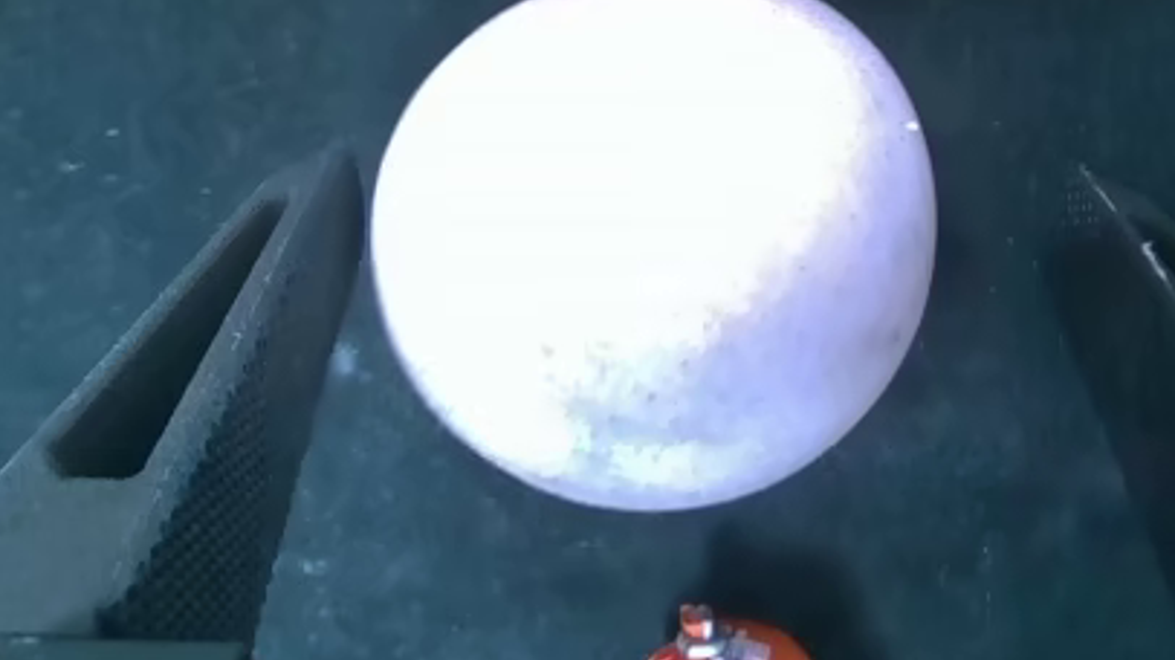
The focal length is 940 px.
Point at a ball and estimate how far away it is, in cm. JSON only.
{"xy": [652, 192], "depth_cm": 9.7}
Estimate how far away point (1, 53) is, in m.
0.13
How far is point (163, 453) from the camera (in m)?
0.09
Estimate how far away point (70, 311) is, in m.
0.14
